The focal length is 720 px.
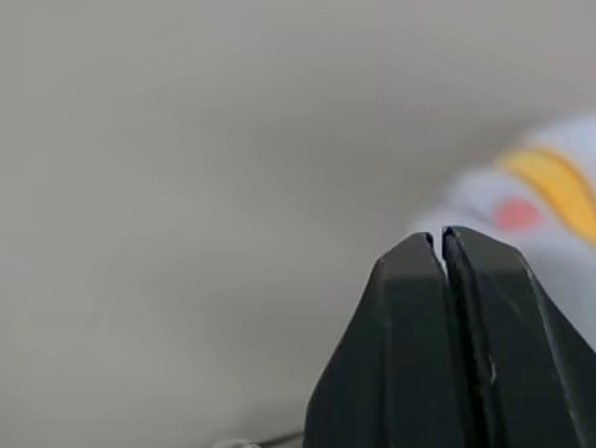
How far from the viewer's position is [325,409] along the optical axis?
2.64 inches

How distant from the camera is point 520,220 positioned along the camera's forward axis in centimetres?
12.3

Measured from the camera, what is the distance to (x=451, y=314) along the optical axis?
7.4 centimetres

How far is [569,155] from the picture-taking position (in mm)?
128

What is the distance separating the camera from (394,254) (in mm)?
87

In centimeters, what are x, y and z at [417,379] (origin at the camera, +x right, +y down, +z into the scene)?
(1.1, 1.4, 6.6)

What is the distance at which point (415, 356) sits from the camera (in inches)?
2.70

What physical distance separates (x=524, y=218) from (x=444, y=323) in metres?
0.057

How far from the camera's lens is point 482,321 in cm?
7.1

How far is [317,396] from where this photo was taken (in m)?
0.069

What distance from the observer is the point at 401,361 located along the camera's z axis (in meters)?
0.068

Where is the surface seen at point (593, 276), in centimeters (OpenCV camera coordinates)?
(5.0, 0.9, 11.7)

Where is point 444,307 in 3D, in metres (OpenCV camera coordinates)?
(0.015, 0.009, 0.074)
